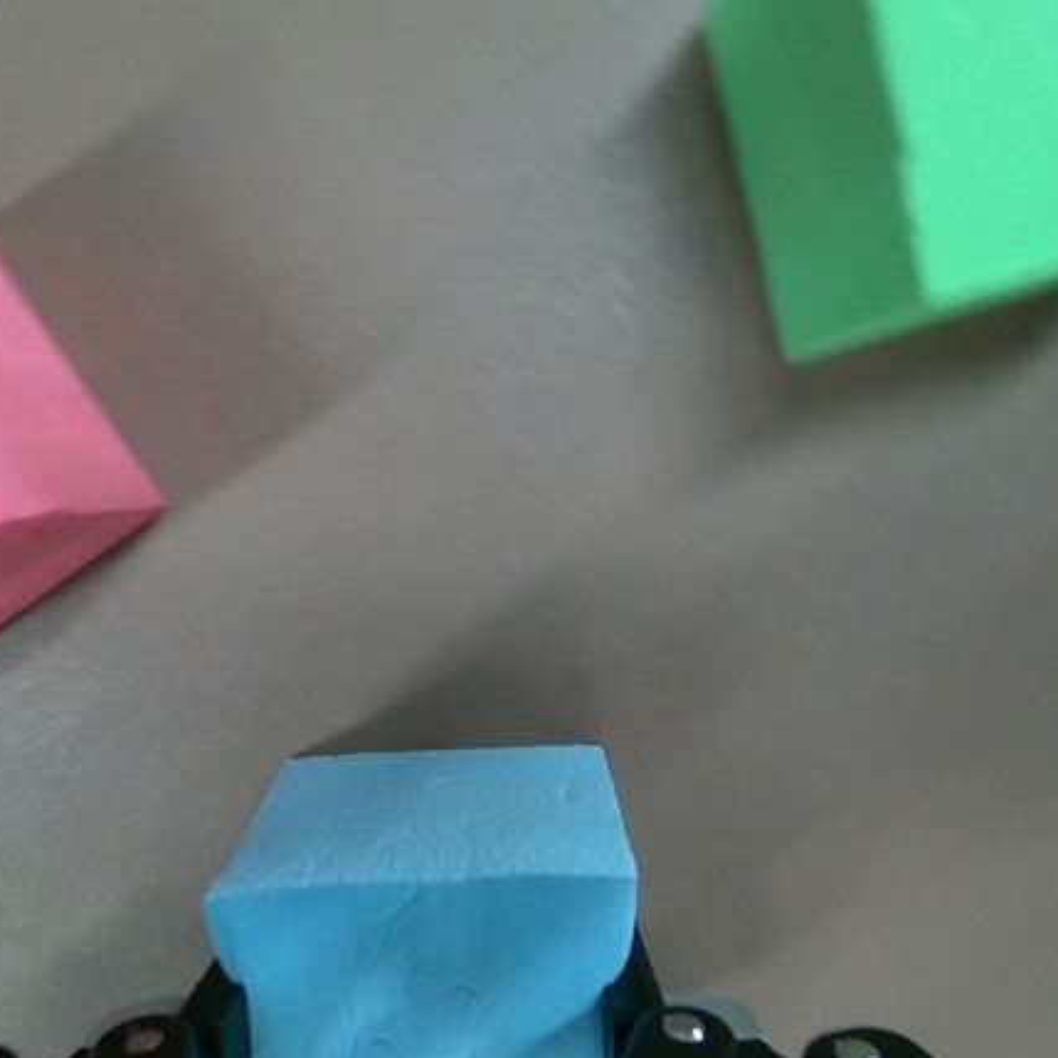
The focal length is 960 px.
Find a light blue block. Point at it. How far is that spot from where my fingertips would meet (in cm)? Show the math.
Where the fingertips would meet: pixel (438, 943), depth ≈ 16.4 cm
Light blue block: pixel (422, 913), depth ≈ 12.1 cm
Ahead = object depth - fingertip depth = 12.1 - 16.4 = -4.3 cm
Right of the fingertips ≈ 0.1 cm
Down from the fingertips ≈ -1.9 cm
Straight-line distance = sqrt(ahead^2 + right^2 + down^2) = sqrt((-4.3)^2 + 0.1^2 + (-1.9)^2) = 4.7 cm
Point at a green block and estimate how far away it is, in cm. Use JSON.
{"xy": [948, 159], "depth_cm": 11.1}
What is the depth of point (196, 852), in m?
0.184
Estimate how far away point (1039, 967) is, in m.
0.187
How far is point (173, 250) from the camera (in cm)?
17.0
